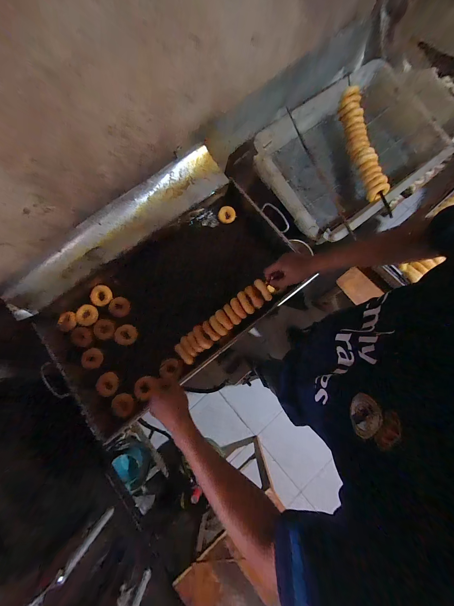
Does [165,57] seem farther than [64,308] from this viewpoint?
No

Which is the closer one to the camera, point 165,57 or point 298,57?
point 165,57

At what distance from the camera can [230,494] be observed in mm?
378

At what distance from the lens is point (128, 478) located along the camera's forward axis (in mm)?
1125

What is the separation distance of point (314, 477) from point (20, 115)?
6.330 ft

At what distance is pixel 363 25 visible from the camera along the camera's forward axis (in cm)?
77.8

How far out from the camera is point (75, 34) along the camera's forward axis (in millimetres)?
405

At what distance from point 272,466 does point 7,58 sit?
1.829 m

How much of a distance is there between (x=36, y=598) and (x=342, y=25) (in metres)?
1.795

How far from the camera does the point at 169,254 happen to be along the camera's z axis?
0.893 m

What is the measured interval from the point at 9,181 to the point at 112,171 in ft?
0.783

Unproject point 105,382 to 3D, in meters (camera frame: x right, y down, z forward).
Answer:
(-0.424, 0.276, 0.775)

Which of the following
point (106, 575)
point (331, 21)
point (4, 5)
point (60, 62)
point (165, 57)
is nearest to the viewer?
point (4, 5)

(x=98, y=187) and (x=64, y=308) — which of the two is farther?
(x=64, y=308)

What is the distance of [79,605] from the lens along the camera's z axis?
54.0cm

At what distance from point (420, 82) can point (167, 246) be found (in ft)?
3.981

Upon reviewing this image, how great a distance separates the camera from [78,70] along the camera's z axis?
1.452 ft

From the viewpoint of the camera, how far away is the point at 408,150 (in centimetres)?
89.8

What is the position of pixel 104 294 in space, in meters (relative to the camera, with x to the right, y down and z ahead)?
(-0.443, -0.031, 0.803)

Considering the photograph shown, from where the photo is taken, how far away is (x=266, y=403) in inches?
60.23

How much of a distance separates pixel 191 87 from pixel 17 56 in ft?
1.288

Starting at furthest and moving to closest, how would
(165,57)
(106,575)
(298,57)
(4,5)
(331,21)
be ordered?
1. (298,57)
2. (331,21)
3. (106,575)
4. (165,57)
5. (4,5)

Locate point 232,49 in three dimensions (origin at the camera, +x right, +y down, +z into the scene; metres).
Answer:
(0.019, -0.804, 0.705)
